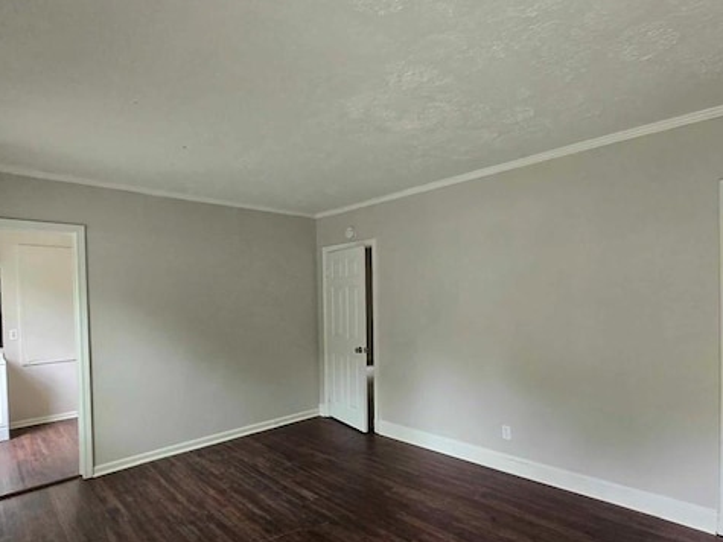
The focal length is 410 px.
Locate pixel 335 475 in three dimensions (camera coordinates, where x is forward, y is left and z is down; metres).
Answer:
(3.46, 0.23, 1.81)

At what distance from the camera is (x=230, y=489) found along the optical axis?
322 cm

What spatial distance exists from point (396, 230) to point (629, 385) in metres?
2.53

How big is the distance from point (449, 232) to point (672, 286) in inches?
70.6

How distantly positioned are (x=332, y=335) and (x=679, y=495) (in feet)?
11.7

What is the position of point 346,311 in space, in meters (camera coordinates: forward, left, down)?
(4.93, 0.19, 0.51)

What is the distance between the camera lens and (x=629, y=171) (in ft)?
9.87

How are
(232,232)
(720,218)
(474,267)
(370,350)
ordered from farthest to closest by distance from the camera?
(370,350) > (232,232) > (474,267) > (720,218)

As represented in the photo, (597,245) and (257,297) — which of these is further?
(257,297)

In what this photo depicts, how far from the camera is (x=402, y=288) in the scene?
441 centimetres

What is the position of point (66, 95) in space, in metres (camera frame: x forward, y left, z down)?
(2.17, 1.54, -0.90)

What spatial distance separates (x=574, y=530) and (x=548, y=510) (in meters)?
0.26

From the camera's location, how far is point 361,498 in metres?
3.05

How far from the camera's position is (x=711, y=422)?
2.60 metres

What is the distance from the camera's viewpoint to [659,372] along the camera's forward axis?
9.23ft

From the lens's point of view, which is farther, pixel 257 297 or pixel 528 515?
pixel 257 297

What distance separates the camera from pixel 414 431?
421cm

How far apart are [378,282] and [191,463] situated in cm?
266

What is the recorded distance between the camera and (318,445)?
4192mm

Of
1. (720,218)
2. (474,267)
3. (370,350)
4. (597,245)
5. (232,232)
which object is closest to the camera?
(720,218)

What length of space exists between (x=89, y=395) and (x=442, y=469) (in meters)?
3.23

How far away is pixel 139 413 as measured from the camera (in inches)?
149

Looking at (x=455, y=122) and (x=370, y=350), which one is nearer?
(x=455, y=122)
